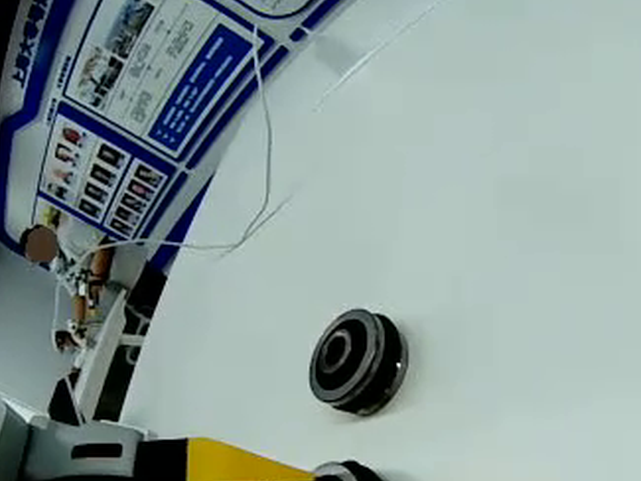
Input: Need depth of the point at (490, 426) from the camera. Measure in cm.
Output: The point at (490, 426) sits about 11.3 cm away.
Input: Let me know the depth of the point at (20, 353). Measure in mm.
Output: The point at (20, 353) sits about 3287 mm away.
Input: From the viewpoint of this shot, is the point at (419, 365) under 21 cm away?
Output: yes
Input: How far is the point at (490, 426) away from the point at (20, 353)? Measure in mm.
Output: ~4518 mm
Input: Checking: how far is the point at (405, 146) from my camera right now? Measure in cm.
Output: I'd estimate 26.7 cm.
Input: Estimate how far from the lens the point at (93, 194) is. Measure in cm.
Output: Roughly 308.8 cm from the viewpoint.
